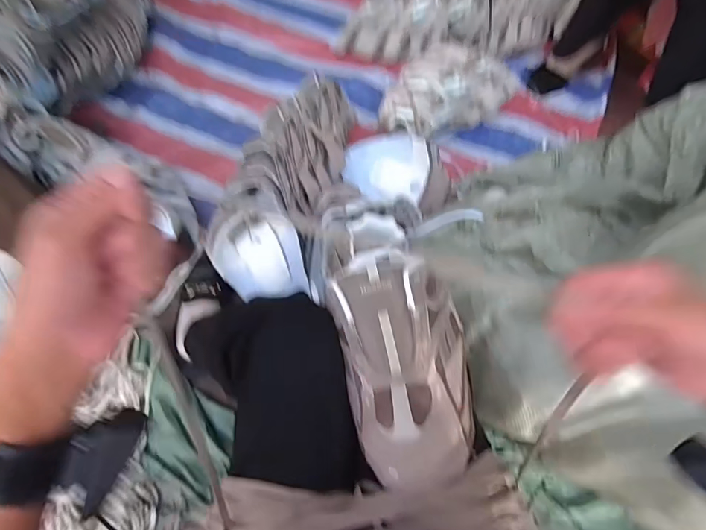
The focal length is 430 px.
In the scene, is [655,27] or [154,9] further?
[154,9]

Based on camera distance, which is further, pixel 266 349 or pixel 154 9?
pixel 154 9

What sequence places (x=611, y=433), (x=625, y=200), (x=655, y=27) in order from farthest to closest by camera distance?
(x=655, y=27), (x=625, y=200), (x=611, y=433)

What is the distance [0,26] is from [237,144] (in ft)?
1.566

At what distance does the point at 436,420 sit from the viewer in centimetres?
41.3

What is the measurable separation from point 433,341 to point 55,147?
0.803 metres

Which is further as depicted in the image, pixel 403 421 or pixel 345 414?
pixel 345 414

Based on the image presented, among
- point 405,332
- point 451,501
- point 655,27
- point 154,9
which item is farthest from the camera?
point 154,9

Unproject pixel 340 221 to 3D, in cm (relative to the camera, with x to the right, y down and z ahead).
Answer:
(-2.6, -8.2, 84.2)

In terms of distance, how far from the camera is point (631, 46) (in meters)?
1.134

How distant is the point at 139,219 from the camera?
0.252m

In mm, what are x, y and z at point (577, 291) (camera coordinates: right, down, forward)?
(142, 18, 277)

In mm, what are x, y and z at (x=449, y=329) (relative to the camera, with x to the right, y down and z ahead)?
(107, 73, 479)

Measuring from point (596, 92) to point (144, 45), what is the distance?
1.138 metres

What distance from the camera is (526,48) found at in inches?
43.69

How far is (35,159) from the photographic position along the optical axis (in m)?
0.790

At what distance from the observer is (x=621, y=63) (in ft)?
3.865

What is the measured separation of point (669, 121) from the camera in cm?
88.9

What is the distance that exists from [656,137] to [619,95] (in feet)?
1.047

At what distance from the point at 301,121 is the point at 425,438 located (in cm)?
70.5

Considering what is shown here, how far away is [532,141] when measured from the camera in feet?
3.444

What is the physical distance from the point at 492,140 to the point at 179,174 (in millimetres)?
735

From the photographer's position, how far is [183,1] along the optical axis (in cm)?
120.2
